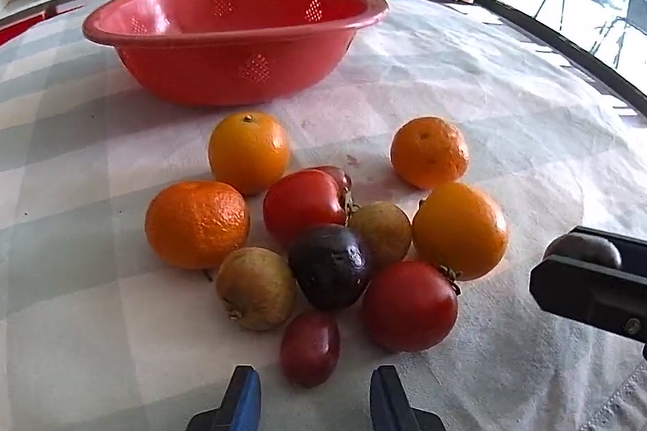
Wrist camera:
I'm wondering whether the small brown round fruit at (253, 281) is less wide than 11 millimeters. No
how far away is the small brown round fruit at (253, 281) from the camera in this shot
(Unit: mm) 132
